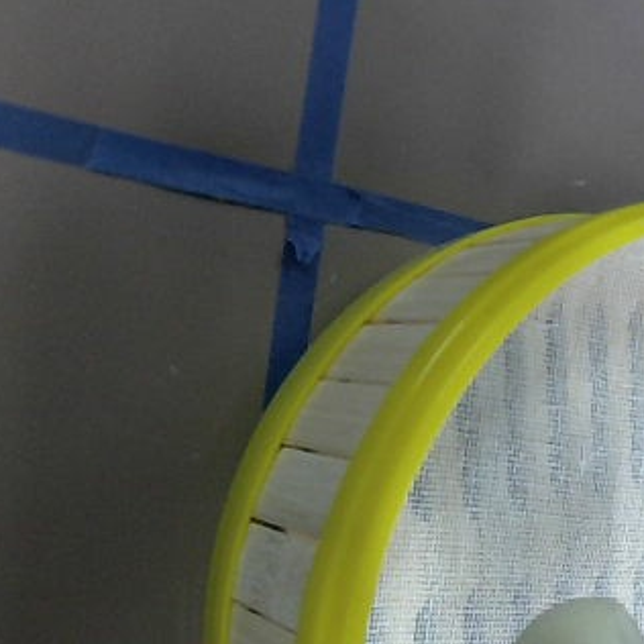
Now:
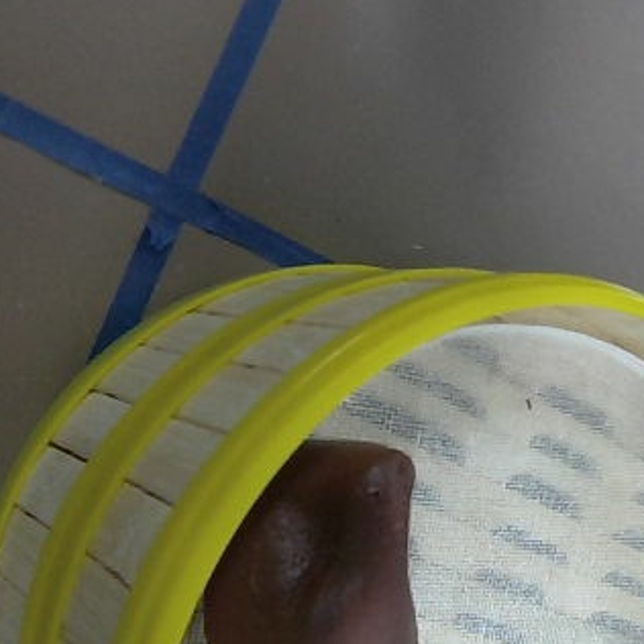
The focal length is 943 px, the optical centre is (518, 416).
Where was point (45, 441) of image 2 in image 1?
[246, 517]
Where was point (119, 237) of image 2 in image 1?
[260, 260]
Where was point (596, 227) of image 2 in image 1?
out of view
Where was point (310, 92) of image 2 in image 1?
[425, 28]
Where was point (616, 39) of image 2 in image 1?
out of view
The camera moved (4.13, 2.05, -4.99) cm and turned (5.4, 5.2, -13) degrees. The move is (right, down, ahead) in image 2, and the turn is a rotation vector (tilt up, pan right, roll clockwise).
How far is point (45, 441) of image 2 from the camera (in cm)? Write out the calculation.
In image 1: (246, 517)
Lens distortion: small
Without the rotation = (246, 517) rotated by (-5.4, -5.2, 13) degrees = (120, 535)
Shift in y = 535 - 441 = 94 px
Pixels from centre = 535 - 416 = 119 px
Depth = (focal length * move down - pixels from centre * move ahead) / shift = (943 * 2.05 - 119 * (-4.99)) / 94 = (1933.15 - (-593.81)) / 94 = 2526.96 / 94 = 26.9 cm
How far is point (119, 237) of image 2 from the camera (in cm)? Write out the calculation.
In image 1: (260, 260)
Lens distortion: small
Without the rotation = (260, 260) rotated by (-5.4, -5.2, 13) degrees = (203, 282)
Shift in x = 203 - 119 = 84 px
Pixels from centre = 203 - 518 = -315 px
Depth = (focal length * move right - pixels from centre * move ahead) / shift = (943 * 4.13 - (-315) * (-4.99)) / 84 = (3894.59 - 1571.85) / 84 = 2322.74 / 84 = 27.7 cm
